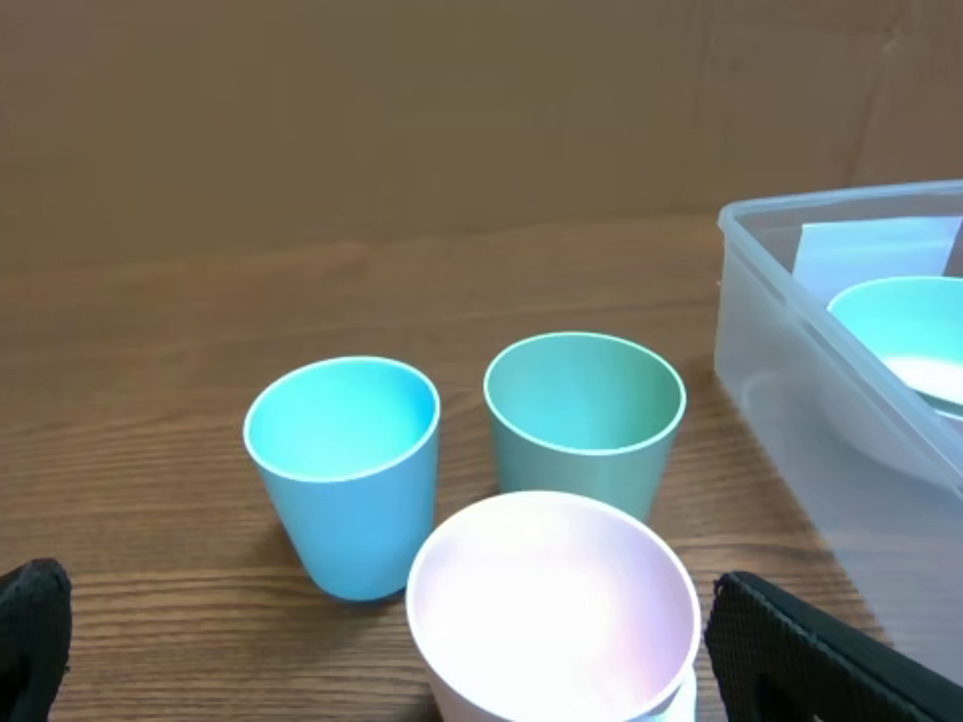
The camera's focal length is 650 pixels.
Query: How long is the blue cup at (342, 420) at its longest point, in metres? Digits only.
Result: 0.101
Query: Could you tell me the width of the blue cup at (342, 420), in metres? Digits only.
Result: 0.064
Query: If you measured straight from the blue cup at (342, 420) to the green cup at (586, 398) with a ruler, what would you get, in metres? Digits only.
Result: 0.110
